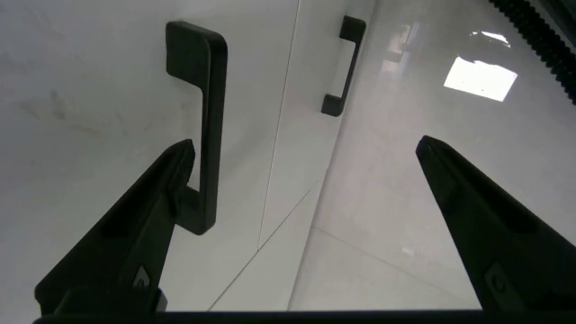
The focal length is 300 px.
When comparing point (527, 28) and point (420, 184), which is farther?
point (420, 184)

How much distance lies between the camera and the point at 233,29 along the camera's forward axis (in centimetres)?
17.3

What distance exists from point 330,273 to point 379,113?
1.324 feet

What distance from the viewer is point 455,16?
1.324 ft

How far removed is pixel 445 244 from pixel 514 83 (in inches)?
11.52

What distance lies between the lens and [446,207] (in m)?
0.107

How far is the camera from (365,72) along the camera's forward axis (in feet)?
1.576

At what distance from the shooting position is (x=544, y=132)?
0.412 meters

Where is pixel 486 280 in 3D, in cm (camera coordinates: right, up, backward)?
(6.0, -3.4, -8.9)

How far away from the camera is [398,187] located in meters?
0.540

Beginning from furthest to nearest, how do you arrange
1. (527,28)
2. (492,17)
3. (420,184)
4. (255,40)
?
(420,184), (492,17), (527,28), (255,40)

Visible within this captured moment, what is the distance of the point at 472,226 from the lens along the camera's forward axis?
9.3 cm

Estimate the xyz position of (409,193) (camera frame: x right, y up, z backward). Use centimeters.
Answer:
(21.8, -4.5, -53.5)

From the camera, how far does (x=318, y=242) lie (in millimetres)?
677

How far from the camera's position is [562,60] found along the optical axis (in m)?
0.290

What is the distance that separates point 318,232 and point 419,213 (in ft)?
0.724

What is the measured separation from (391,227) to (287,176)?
320 millimetres

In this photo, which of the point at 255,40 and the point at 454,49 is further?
the point at 454,49

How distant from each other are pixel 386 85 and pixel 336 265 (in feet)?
1.381

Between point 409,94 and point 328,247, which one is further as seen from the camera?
point 328,247

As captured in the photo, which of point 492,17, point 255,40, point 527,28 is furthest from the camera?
point 492,17

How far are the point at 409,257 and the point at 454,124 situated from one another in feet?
0.925

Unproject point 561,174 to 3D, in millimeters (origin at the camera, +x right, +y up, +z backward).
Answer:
(395, -8, -427)
